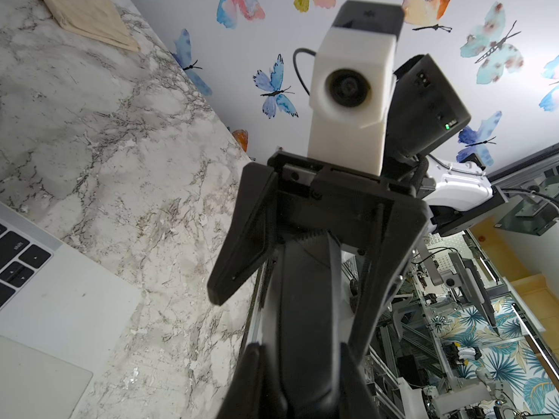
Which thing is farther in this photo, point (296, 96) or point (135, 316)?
point (296, 96)

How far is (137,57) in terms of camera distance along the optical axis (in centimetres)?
49.4

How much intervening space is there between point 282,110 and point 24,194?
561 millimetres

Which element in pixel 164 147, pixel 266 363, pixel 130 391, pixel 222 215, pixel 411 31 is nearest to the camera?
pixel 266 363

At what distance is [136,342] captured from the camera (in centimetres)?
29.5

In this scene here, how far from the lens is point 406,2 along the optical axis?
0.545 meters

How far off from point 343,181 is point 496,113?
773 mm

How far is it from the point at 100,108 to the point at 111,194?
0.129 meters

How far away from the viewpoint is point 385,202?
142 millimetres

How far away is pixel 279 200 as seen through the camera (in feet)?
0.549

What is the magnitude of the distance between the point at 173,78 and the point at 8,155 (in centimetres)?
36.9

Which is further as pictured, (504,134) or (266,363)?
(504,134)

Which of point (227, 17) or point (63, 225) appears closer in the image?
point (63, 225)

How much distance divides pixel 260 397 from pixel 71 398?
264mm

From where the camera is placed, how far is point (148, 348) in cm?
30.3

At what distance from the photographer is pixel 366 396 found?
0.203 ft

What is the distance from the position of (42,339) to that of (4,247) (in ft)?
0.269

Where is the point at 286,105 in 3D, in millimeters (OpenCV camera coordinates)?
(22, -265, 692)

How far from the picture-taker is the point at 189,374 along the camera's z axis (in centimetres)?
33.1

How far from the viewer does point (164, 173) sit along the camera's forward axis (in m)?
0.433

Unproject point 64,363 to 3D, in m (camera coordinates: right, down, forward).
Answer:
(-0.189, 0.127, 0.235)

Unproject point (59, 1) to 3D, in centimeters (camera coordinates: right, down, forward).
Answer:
(-31.3, -27.9, 38.4)

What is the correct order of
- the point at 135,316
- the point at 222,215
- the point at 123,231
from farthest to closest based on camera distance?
the point at 222,215 → the point at 123,231 → the point at 135,316
